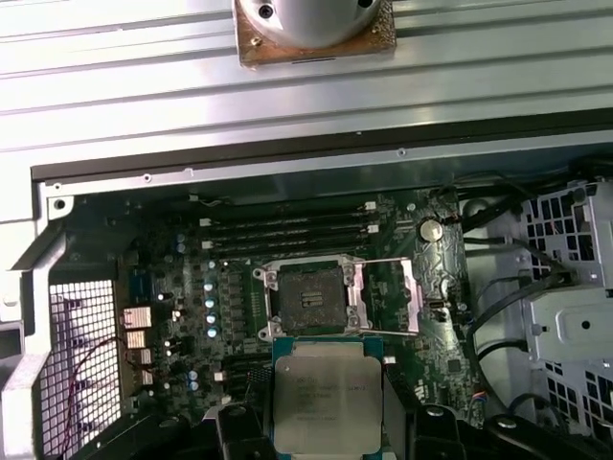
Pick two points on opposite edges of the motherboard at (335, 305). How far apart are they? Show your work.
Actual span: about 30.1 cm
Edges: (124, 310), (468, 302)
Span in the image = sqrt((468 - 124)^2 + (310 - 302)^2) = 344 px
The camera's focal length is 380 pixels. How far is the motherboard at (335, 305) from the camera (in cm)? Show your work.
Depth = focal length * actual span / span in the image = 380 * 30.1 / 344 = 33.2 cm
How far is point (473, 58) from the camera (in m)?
0.377
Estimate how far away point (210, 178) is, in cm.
20.4
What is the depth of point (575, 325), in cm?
26.0
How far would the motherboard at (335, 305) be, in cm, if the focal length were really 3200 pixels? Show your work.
Depth = focal length * actual span / span in the image = 3200 * 30.1 / 344 = 280.0 cm
